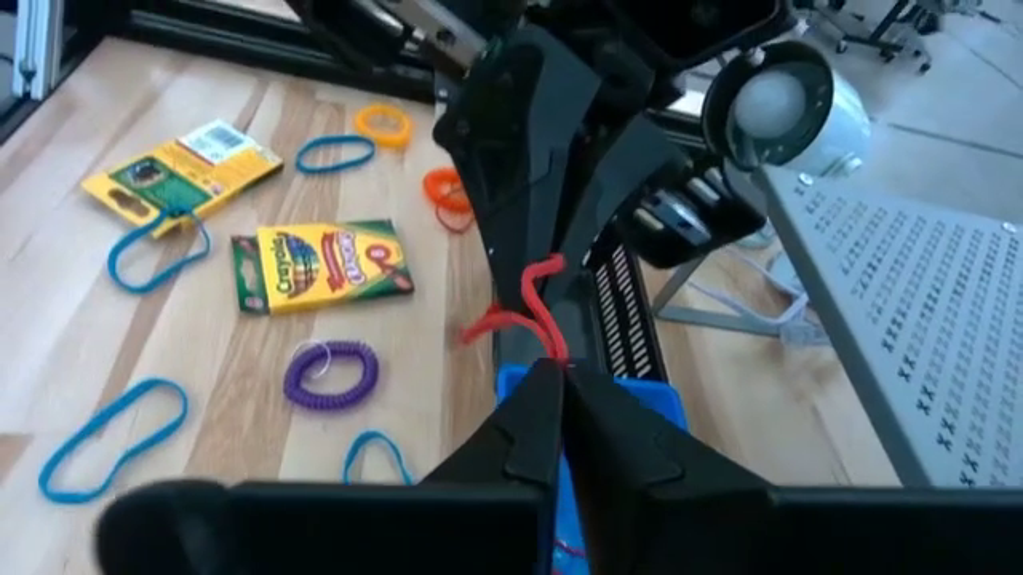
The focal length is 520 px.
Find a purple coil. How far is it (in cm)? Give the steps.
Pixel: (346, 350)
Edge pixels: (285, 375), (378, 375)
Size in pixels = 378 − 285 = 93 px
Real size ≈ 5.4 cm
Depth = focal length × real size / size in pixels = 520 × 5.4 / 93 = 30.2 cm
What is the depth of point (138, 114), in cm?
42.1
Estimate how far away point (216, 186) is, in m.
0.381
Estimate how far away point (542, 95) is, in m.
0.153
